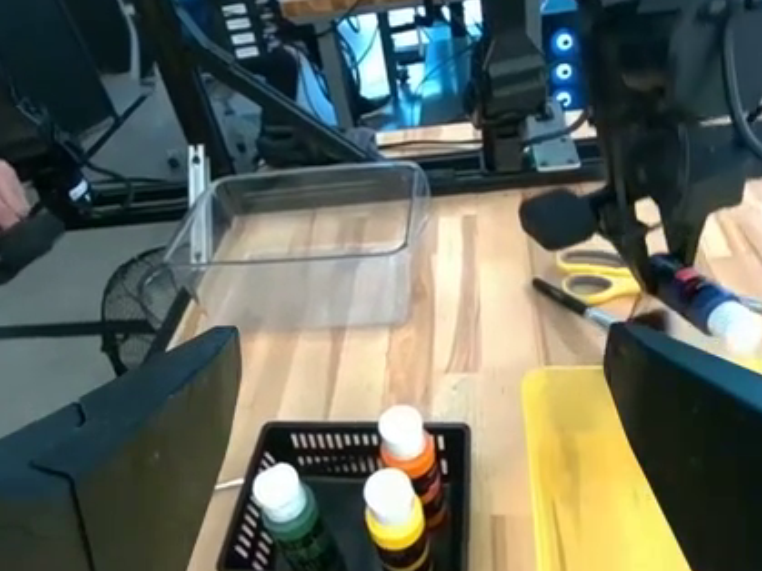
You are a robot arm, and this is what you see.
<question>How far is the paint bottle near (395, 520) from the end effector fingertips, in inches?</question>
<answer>10.1in.</answer>
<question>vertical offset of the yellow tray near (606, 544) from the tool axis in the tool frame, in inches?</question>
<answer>Down 10.1in.</answer>
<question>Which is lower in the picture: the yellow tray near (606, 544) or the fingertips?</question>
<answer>The yellow tray near (606, 544).</answer>
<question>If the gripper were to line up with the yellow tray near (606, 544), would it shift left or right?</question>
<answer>Right.</answer>
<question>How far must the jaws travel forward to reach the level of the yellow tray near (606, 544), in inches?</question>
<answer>7.8in.</answer>
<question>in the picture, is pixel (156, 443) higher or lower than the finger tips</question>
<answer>Lower.</answer>
